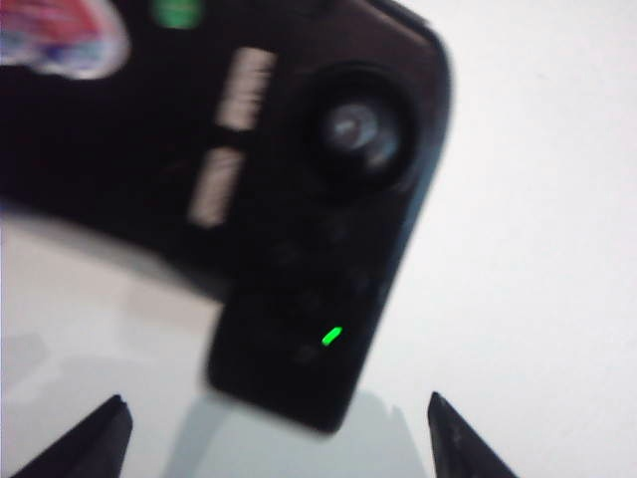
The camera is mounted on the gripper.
How far does the camera sit from the surface at x=505, y=459? about 15.1cm
What depth does the camera see the surface at x=468, y=116 at? about 13.0cm
Not the pixel distance, the real one: how far is the surface at x=211, y=368 from the surface at x=71, y=336? about 8.5cm
Length of the straight line joining the surface at x=478, y=47 and the surface at x=37, y=69? about 11.5cm
Next, the distance between the surface at x=6, y=151 and the surface at x=468, y=116. about 12.5cm
Camera distance of the surface at x=478, y=47? about 12.6cm
